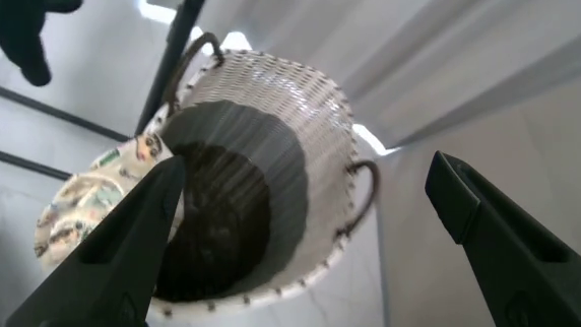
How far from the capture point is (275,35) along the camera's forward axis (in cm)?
83.8

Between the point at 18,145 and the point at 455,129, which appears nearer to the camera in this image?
the point at 18,145

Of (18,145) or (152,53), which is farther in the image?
(152,53)

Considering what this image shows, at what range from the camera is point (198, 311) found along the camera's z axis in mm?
330

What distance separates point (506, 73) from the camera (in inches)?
33.87

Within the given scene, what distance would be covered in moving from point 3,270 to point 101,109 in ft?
1.309

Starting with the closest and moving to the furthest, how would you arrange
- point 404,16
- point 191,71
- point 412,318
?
1. point 191,71
2. point 404,16
3. point 412,318

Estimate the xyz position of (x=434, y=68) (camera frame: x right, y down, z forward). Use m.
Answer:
(0.375, -0.248, 0.866)

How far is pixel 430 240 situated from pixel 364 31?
674 mm

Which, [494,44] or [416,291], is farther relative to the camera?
[416,291]

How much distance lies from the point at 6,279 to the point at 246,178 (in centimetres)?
52.2

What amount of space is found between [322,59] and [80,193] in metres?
0.701

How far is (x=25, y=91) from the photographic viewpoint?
709 millimetres

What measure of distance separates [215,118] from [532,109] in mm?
890

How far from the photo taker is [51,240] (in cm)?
35.0

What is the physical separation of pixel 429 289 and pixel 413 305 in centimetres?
7.0

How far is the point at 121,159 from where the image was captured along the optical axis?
1.125 ft

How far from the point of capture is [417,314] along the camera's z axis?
99.2cm

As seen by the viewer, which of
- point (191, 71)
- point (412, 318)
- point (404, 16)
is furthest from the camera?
point (412, 318)

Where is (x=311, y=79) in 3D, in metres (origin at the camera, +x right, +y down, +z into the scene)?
(0.039, -0.159, 0.626)

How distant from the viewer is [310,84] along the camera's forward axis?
63.2 cm

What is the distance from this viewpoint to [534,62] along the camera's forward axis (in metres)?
0.821

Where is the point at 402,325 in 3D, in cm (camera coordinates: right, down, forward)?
(35.1, 50.7, 101.2)
